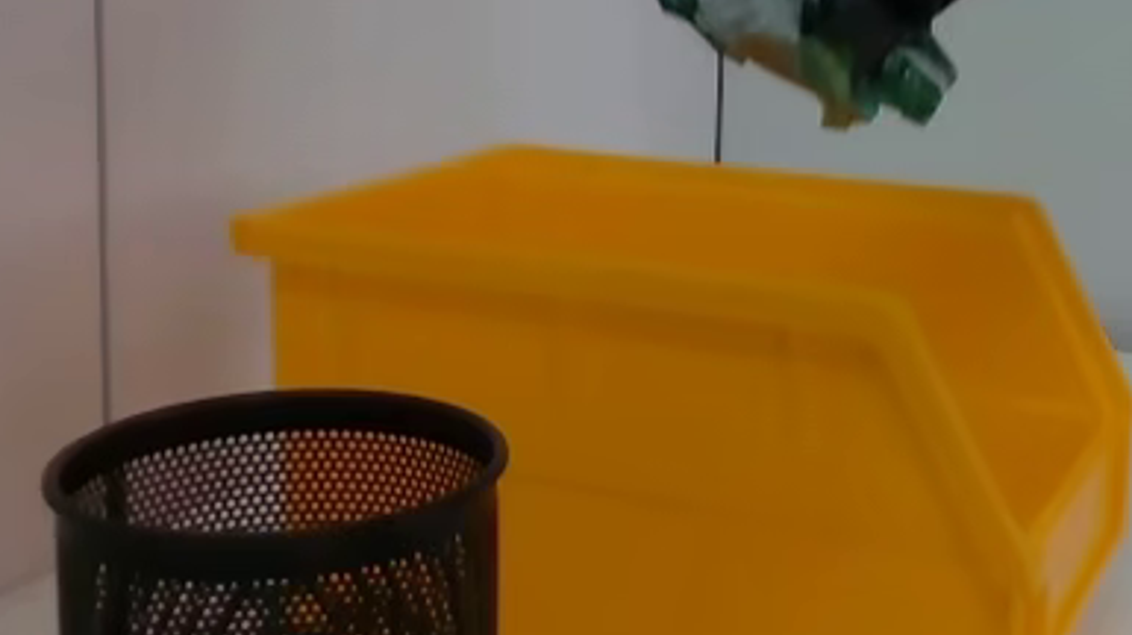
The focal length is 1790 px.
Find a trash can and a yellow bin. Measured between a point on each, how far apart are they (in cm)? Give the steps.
Trash can: at (277, 557), depth ≈ 29.7 cm
Yellow bin: at (812, 415), depth ≈ 41.6 cm
Offset in the image plane ≈ 8.9 cm
Depth offset = 41.6 - 29.7 = 11.9 cm
Straight-line distance = sqrt(offset in the image plane^2 + depth offset^2) = sqrt(8.9^2 + 11.9^2) = 14.9 cm
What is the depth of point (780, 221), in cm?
54.9
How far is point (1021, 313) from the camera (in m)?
0.526
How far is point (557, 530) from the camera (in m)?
0.451
